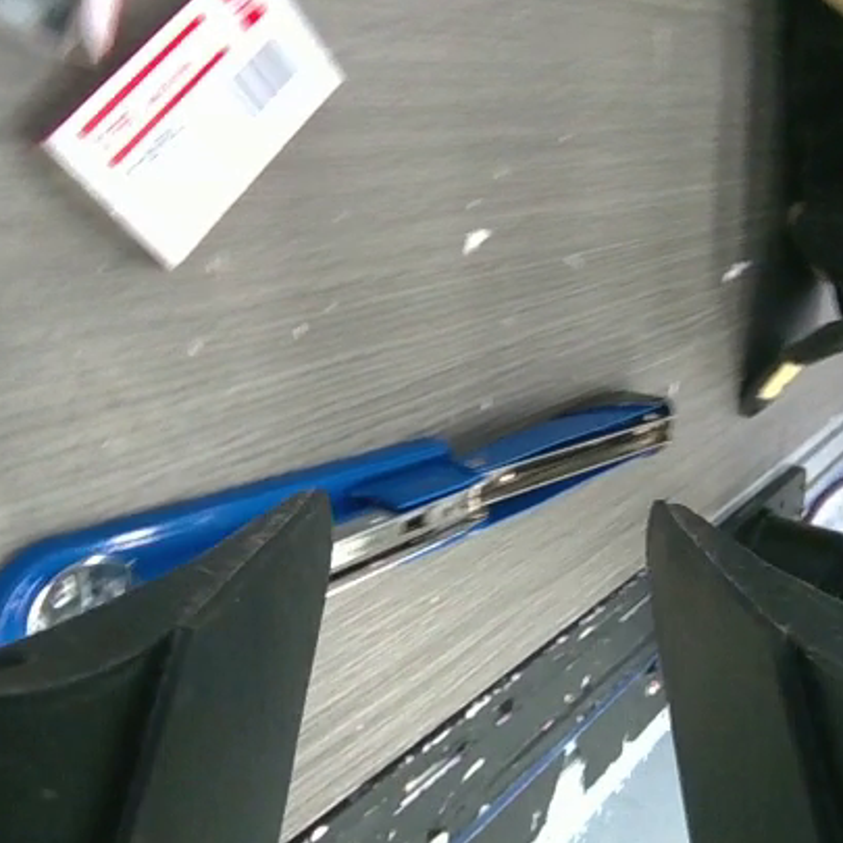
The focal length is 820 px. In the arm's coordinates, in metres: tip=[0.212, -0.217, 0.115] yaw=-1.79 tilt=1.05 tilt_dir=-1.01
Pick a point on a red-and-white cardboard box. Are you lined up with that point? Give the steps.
Red-and-white cardboard box: at (167, 144)
Going straight down, the gripper lands at: (168, 420)
Offset right in the picture ≈ -0.006 m
Offset up in the picture ≈ 0.068 m
Picture right, in the arm's axes = (cos(yaw), sin(yaw)) = (cos(-1.79), sin(-1.79)) = (-0.217, -0.976)
Picture up, in the arm's axes = (-sin(yaw), cos(yaw)) = (0.976, -0.217)
Move = offset right × picture right + offset up × picture up = -0.006 × (-0.217, -0.976) + 0.068 × (0.976, -0.217) = (0.068, -0.009) m
Target = tip + move = (0.212, -0.217) + (0.068, -0.009) = (0.280, -0.226) m
Length of the move = √(0.068² + (-0.009)²) = 0.069 m
Lined up (within 0.02 m)? 0.069 ≥ 0.02, so no
